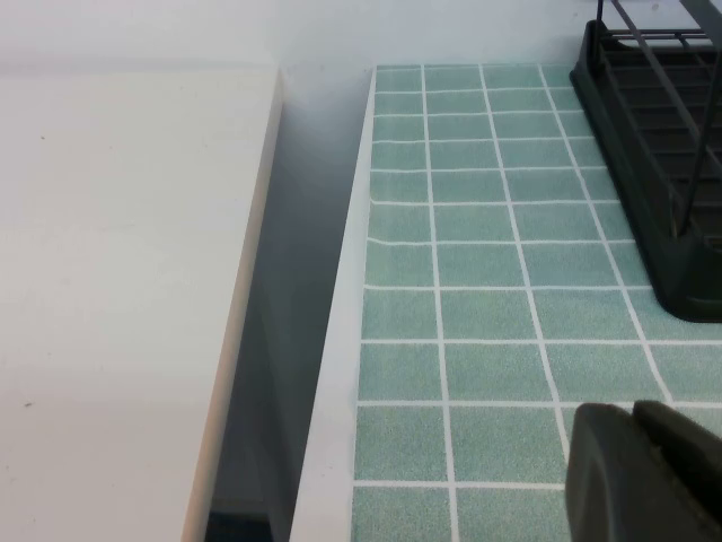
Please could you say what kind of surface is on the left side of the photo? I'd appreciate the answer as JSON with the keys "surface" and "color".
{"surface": "smooth, flat tabletop or countertop", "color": "white"}
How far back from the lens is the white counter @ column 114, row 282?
0.401 meters
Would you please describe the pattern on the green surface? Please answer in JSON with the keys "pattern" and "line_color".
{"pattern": "grid of tiles", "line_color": "white"}
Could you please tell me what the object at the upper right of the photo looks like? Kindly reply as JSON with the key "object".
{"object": "black rack, possibly a dish rack"}
